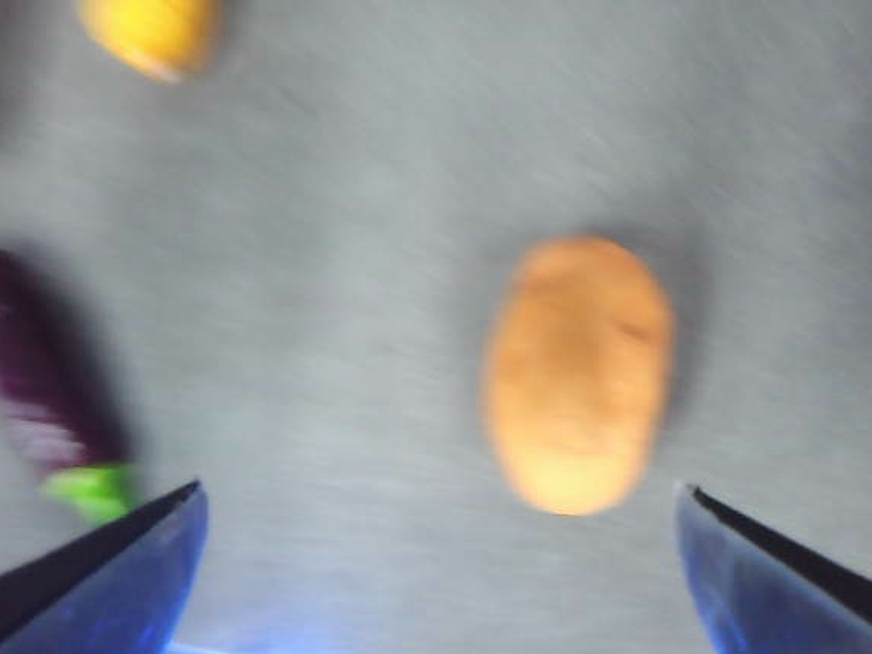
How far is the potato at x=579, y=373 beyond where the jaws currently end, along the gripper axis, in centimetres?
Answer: 8.5
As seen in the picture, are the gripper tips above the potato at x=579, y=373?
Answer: No.
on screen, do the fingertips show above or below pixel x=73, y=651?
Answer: Above.
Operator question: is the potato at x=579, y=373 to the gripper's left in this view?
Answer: No.
